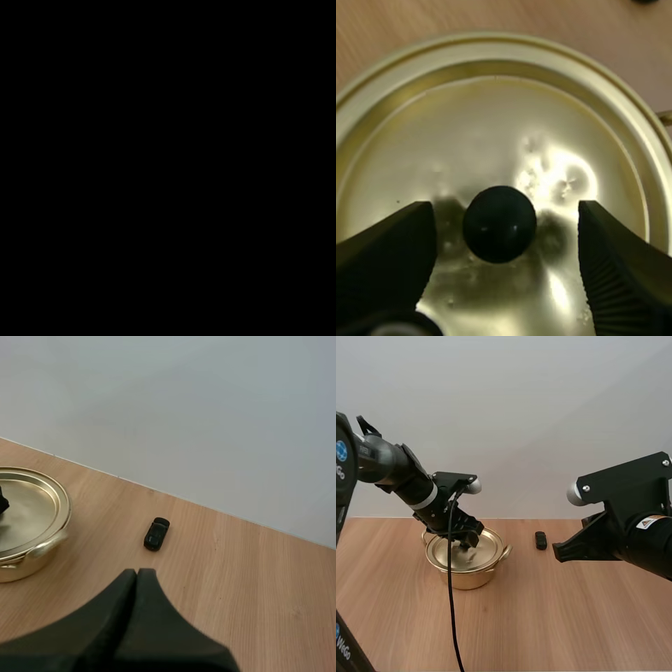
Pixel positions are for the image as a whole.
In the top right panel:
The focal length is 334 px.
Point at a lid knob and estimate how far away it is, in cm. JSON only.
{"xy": [499, 224], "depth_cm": 11.2}
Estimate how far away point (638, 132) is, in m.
0.155
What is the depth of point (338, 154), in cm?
13.5
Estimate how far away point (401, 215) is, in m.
0.107
